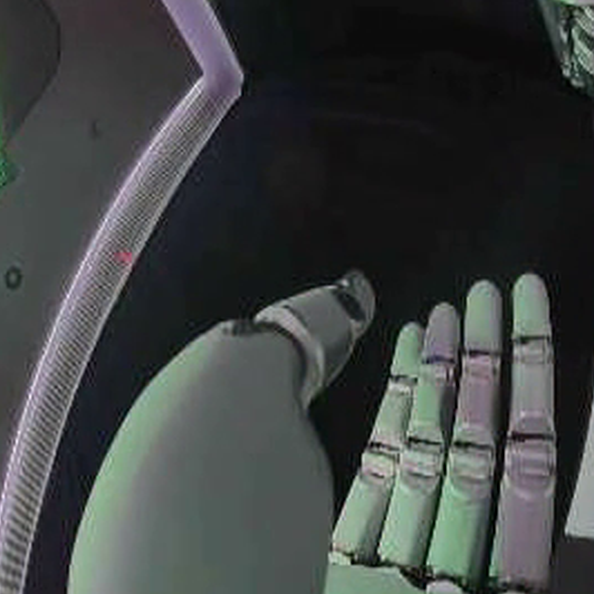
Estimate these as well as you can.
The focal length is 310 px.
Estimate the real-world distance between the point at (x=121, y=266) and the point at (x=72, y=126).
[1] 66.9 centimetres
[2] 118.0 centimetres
1
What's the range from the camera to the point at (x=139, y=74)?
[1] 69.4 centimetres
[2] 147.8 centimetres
2
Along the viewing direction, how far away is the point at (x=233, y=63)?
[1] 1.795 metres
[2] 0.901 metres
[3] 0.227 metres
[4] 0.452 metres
1
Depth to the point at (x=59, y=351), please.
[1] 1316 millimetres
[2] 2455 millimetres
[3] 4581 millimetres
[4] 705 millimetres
1
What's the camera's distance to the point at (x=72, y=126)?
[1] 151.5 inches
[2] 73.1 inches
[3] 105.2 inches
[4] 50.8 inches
4
